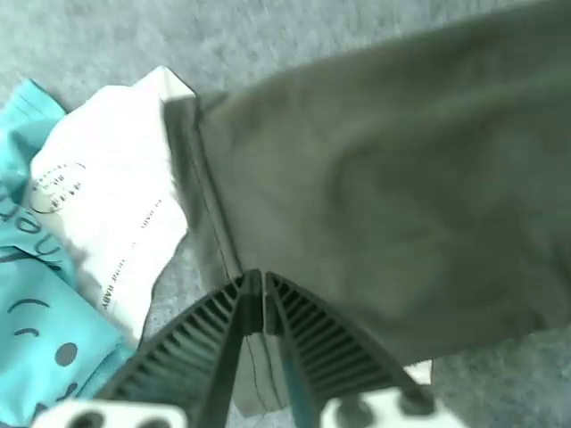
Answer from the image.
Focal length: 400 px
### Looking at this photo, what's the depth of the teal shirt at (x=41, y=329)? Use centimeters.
Approximately 19.1 cm.

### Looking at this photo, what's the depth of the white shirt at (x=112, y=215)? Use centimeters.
Approximately 21.7 cm.

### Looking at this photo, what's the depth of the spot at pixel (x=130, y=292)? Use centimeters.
Approximately 21.6 cm.

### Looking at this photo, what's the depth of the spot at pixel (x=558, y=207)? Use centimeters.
Approximately 19.5 cm.

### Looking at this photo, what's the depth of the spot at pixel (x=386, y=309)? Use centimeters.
Approximately 20.1 cm.

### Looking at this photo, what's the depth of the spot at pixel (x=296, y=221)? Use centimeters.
Approximately 21.1 cm.

